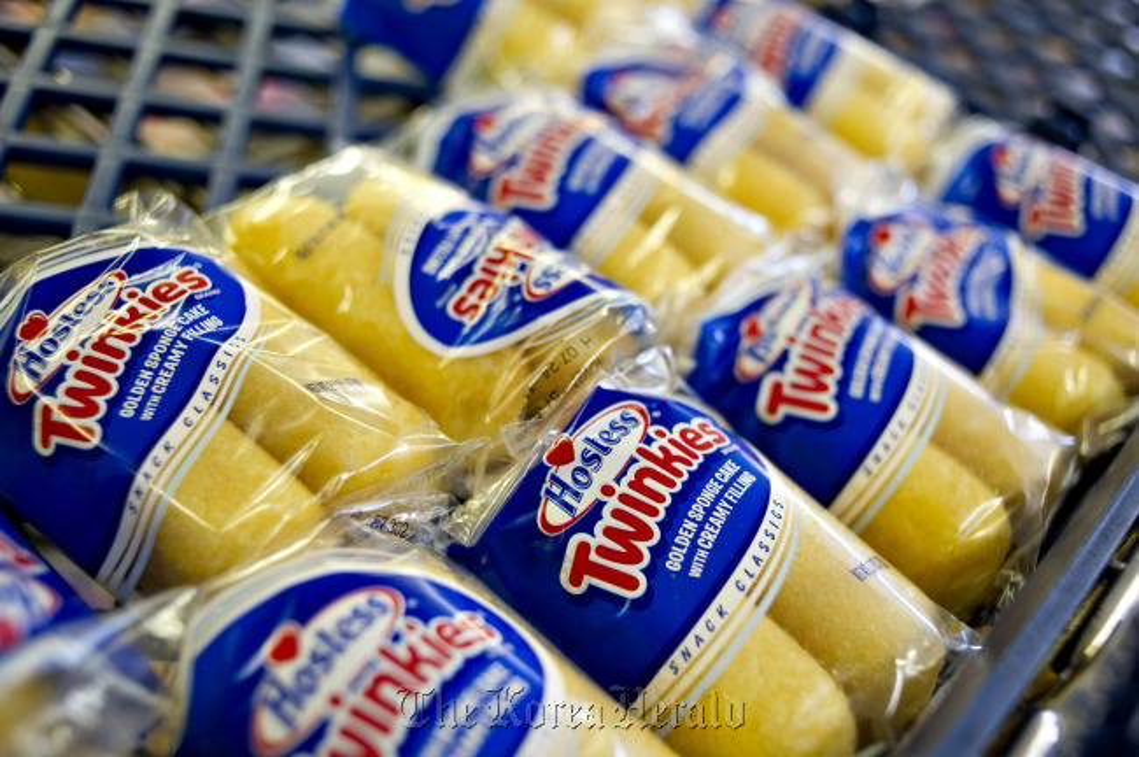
- I need the actual distance from the stacked snack cake package at (433, 288) to the spot at pixel (1057, 177), not the on-screen one.
- 23.1 centimetres.
- Taking 30 centimetres as the threshold, is the stacked snack cake package at (433, 288) beyond it from the camera?
- No.
- Compare the spot at pixel (1057, 177) with the spot at pixel (113, 307): which one is closer to the camera?
- The spot at pixel (113, 307).
- What's the z-distance of the spot at pixel (887, 431) from the camera?
- 25.1 centimetres.
